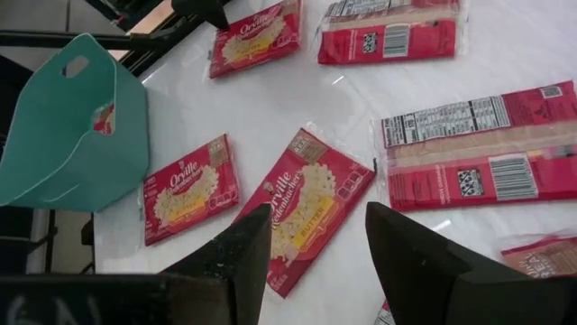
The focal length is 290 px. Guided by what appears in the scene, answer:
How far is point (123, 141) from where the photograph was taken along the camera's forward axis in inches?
16.39

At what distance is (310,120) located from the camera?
360 mm

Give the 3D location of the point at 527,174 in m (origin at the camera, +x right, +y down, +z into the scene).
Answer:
(0.191, 0.008, 0.231)

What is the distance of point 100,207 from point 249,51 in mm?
341

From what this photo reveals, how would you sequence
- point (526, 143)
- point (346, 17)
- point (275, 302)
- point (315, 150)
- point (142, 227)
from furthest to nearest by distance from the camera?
point (142, 227), point (346, 17), point (315, 150), point (275, 302), point (526, 143)

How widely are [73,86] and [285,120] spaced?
0.44 meters

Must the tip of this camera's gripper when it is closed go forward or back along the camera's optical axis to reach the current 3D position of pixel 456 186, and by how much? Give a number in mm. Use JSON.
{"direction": "forward", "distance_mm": 141}

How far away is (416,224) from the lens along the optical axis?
0.08 meters

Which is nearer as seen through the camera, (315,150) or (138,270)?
(315,150)

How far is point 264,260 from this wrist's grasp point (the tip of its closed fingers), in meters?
0.03

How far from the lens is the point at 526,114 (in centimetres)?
24.7

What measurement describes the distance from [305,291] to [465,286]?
25.7 centimetres

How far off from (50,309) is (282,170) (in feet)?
1.00

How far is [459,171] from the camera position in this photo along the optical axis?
253 mm

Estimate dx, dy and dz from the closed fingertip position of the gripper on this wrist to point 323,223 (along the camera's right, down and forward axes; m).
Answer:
(0.024, 0.042, 0.188)

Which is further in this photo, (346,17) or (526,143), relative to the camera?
(346,17)

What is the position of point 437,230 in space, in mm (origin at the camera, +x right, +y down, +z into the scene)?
(131, 59, 256)

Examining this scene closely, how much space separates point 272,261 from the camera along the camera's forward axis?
0.30m

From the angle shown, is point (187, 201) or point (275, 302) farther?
point (187, 201)

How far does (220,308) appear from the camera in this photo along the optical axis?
0.05 meters

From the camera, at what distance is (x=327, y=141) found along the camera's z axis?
339mm

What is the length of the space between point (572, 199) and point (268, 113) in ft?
1.04

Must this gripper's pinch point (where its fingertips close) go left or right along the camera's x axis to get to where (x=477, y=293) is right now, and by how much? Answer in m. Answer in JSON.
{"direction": "right", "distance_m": 0.023}

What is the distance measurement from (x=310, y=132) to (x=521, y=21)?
0.24 m

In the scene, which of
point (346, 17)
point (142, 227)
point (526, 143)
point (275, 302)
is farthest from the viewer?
point (142, 227)

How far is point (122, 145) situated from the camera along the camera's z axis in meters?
0.41

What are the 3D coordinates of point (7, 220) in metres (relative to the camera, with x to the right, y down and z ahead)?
(-1.919, 0.383, 1.963)
